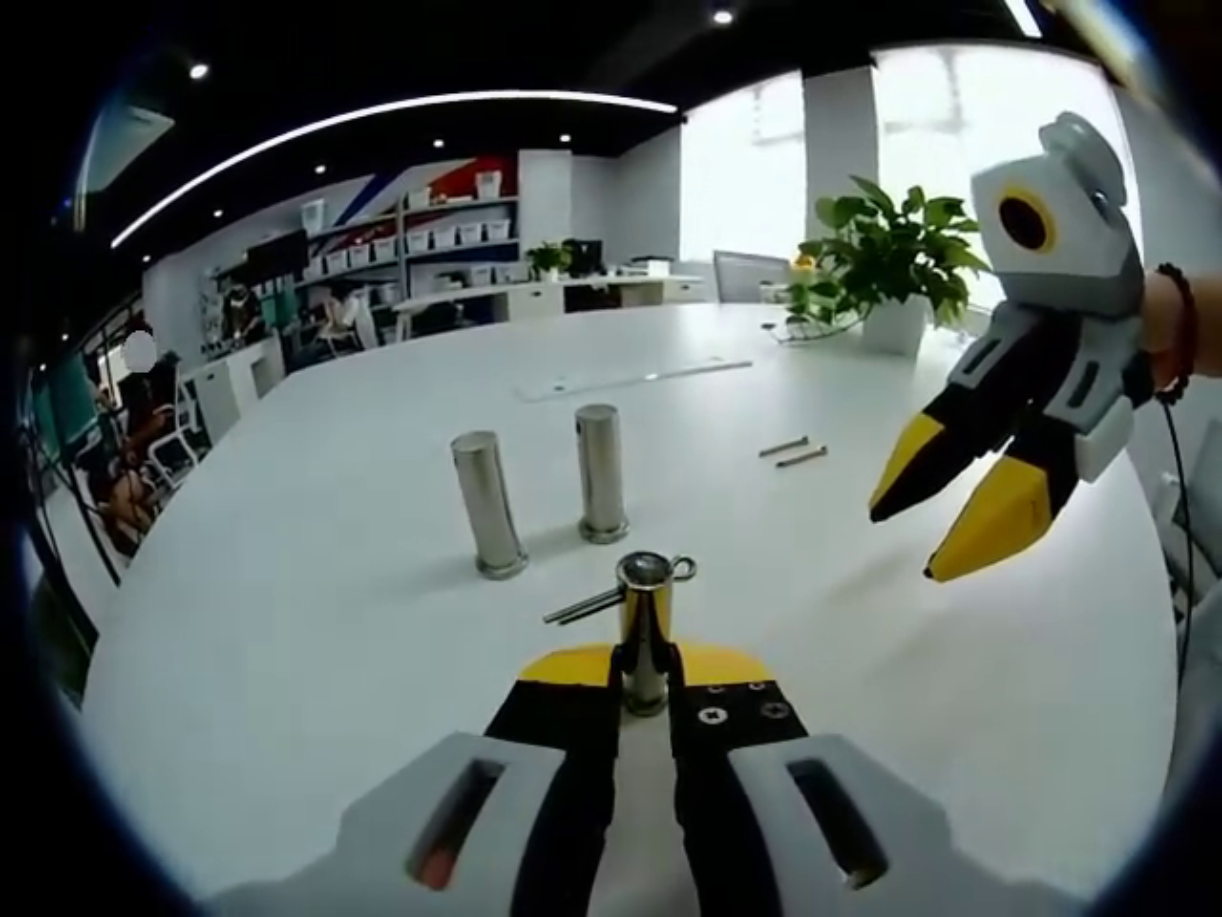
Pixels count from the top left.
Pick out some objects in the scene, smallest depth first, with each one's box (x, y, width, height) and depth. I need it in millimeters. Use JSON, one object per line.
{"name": "green potted plant", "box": [790, 176, 199, 179], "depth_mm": 570}
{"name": "office chair", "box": [714, 250, 76, 54], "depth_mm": 1539}
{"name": "white cabinet", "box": [504, 283, 61, 38], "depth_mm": 2634}
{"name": "green potted plant", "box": [527, 243, 44, 38], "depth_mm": 3014}
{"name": "white storage bin", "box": [407, 231, 23, 23], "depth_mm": 3913}
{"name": "white storage bin", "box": [475, 170, 27, 31], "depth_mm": 3993}
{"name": "white storage bin", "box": [458, 222, 25, 24], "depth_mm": 4157}
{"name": "white storage bin", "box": [485, 220, 27, 23], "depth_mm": 4309}
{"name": "white storage bin", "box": [468, 266, 25, 21], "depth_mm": 4400}

